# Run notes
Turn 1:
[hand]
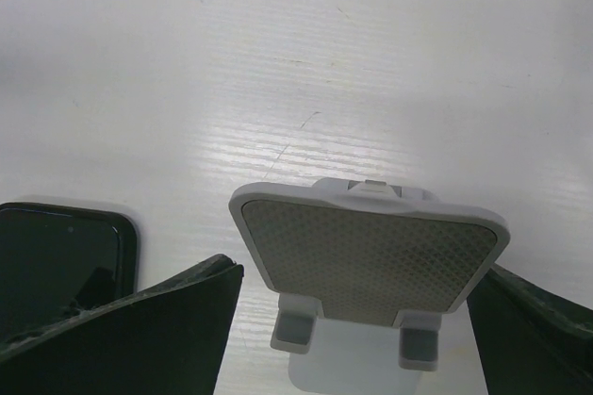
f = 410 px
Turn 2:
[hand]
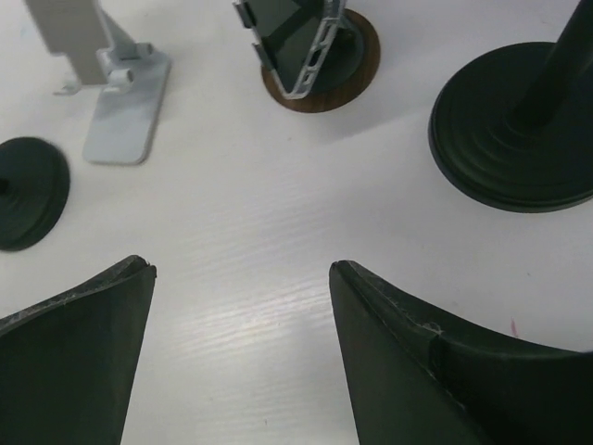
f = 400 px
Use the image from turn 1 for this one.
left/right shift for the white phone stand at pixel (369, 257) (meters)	0.005 right
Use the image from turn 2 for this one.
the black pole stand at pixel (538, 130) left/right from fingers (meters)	0.180 right
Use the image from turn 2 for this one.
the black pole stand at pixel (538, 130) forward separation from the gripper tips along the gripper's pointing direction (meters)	0.115
